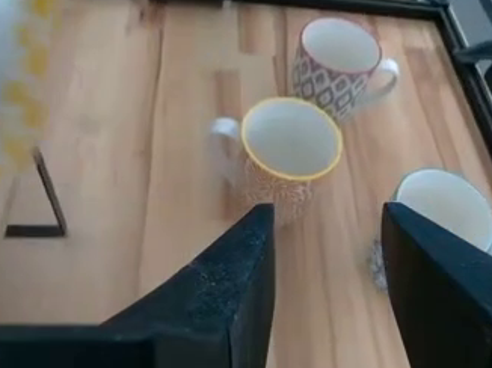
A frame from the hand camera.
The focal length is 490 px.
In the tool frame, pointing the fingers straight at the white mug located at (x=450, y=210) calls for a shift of 12.3 centimeters to the right and 14.2 centimeters down.
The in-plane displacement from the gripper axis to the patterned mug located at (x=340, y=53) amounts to 4.2 centimeters to the right and 4.0 centimeters down.
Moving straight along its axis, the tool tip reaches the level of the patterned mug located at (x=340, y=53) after 41.5 centimeters.
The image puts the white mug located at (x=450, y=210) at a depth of 40.8 centimeters.
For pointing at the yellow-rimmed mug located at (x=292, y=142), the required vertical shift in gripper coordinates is down.
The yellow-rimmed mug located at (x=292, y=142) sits 32.5 centimeters from the gripper's fingertips.
